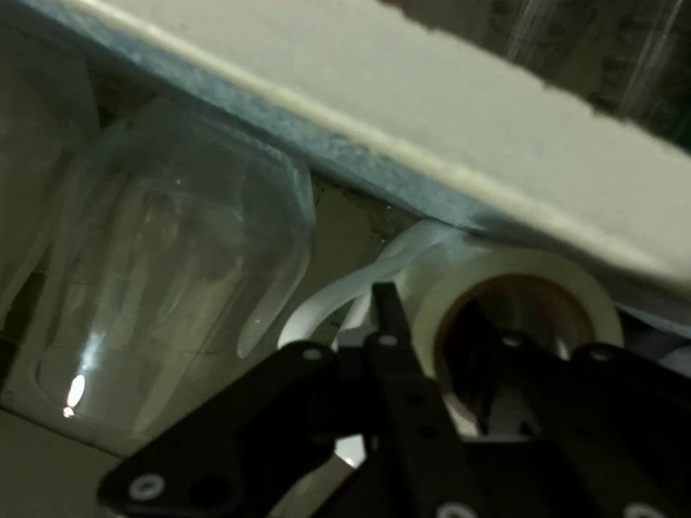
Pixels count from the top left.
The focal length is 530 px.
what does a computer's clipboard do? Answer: temporarily holds copied or cut data
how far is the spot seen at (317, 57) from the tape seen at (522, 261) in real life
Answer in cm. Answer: Roughly 7.9cm
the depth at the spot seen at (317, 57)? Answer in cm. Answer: Roughly 8.9cm
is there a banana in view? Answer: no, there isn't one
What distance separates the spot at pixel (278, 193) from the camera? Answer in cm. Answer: Roughly 18.1cm
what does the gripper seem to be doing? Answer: grasping a pale, round, hollow item
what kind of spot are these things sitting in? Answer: a dim shelf or compartment with a pale edge
